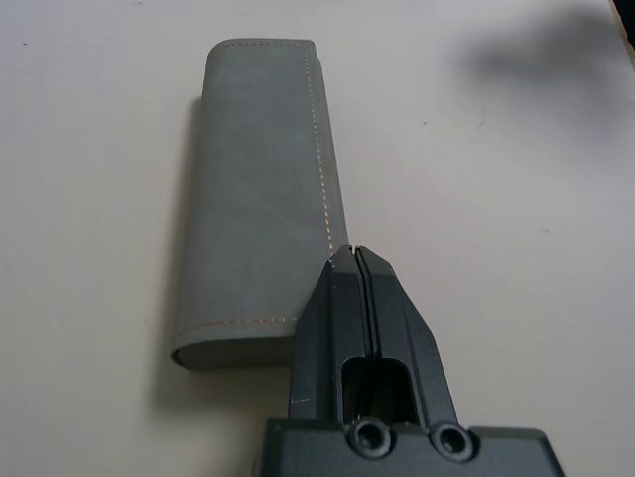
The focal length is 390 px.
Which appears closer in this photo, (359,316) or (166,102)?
(359,316)

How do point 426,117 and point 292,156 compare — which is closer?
point 292,156

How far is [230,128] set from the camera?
161mm

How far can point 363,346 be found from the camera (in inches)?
3.24

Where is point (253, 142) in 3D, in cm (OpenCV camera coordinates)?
(-2.6, -4.0, 15.6)

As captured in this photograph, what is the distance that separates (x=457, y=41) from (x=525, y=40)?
5.7cm

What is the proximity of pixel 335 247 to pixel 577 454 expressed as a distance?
10.8cm

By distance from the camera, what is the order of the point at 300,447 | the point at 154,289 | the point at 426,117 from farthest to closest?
the point at 426,117 > the point at 154,289 > the point at 300,447

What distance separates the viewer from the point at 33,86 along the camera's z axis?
199 millimetres

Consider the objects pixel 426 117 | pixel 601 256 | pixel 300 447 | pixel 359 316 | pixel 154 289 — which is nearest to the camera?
pixel 300 447

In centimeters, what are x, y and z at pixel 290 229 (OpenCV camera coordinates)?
(-0.9, -0.4, 12.7)

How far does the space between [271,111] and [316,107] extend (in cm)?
2.0

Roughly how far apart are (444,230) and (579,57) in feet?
0.701

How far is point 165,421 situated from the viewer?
0.121m

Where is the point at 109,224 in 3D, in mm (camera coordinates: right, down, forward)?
(-85, -8, 158)

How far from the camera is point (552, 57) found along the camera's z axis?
278 mm

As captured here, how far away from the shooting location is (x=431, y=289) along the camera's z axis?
0.524 feet

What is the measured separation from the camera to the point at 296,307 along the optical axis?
0.111 metres

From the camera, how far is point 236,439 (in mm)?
121

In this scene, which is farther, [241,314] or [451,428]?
[241,314]

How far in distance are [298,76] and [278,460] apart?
172mm

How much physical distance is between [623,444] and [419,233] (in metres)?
0.104

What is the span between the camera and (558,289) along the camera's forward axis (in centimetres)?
16.7
